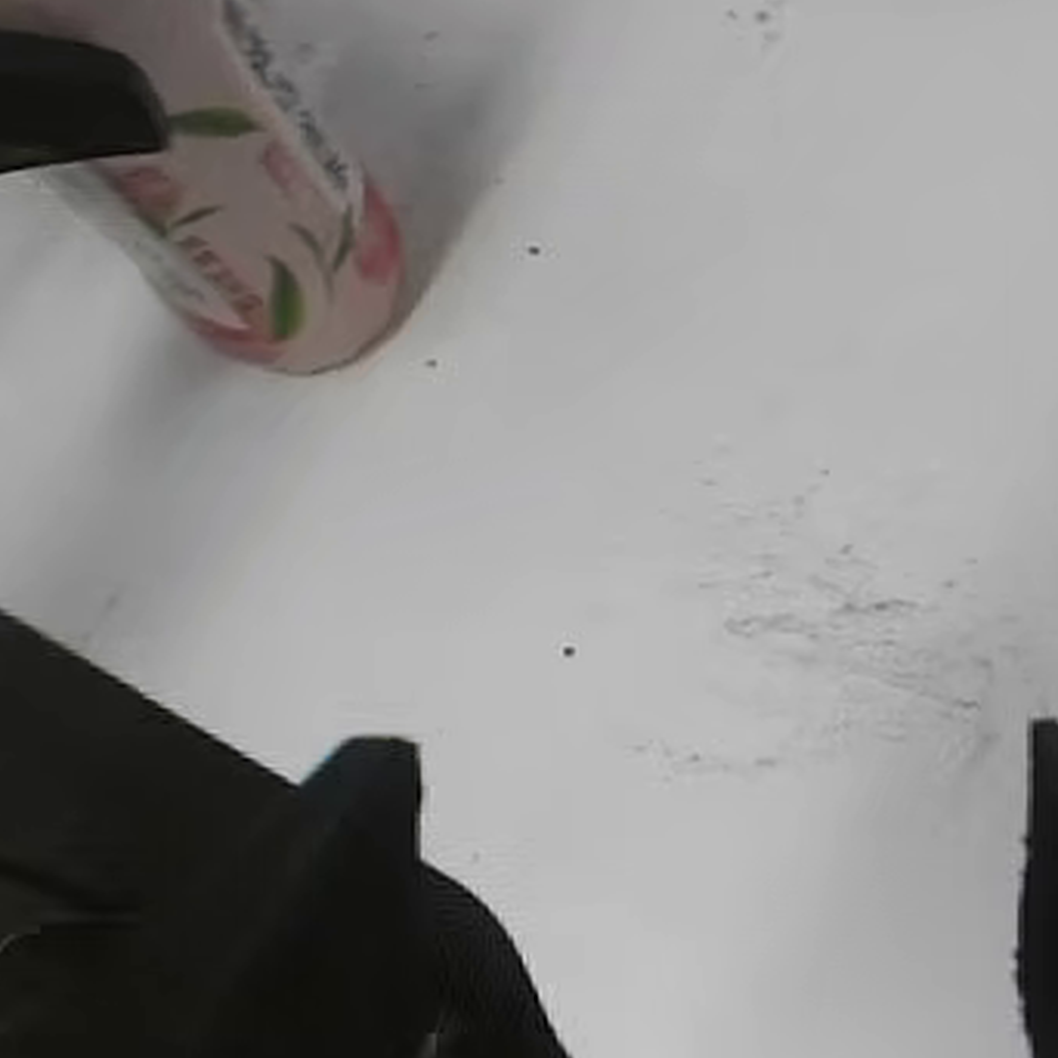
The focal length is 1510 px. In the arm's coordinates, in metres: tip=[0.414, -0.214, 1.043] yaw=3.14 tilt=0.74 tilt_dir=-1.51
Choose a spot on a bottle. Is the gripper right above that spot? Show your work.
Bottle: at (255, 199)
Going straight down, the gripper lands at: (771, 968)
Error right in the picture ≈ -0.112 m
Error up in the picture ≈ 0.169 m
Picture right, in the arm's axes = (cos(yaw), sin(yaw)) = (cos(3.14), sin(3.14)) = (-1.000, 0.002)
Picture up, in the arm's axes = (-sin(yaw), cos(yaw)) = (-0.002, -1.000)
Move = error right × picture right + error up × picture up = -0.112 × (-1.000, 0.002) + 0.169 × (-0.002, -1.000) = (0.112, -0.169) m
New position = tip + move = (0.414, -0.214) + (0.112, -0.169) = (0.526, -0.383) m
Distance to move = √(0.112² + (-0.169)²) = 0.203 m
Lined up (within 0.02 m)? 0.203 ≥ 0.02, so no
